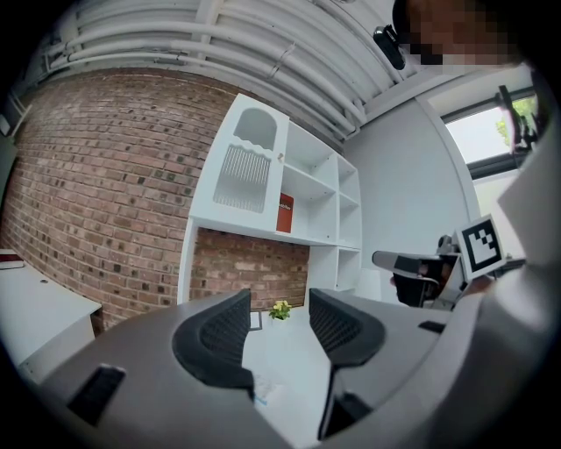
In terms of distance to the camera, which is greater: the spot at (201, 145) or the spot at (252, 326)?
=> The spot at (201, 145).
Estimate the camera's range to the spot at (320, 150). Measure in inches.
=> ~33.0 inches.
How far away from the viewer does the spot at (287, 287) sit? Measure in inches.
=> ~33.9 inches.
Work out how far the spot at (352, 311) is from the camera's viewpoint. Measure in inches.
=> ~2.6 inches.
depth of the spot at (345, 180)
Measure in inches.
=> ~41.3 inches.
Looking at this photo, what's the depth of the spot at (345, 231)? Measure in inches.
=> ~37.7 inches.
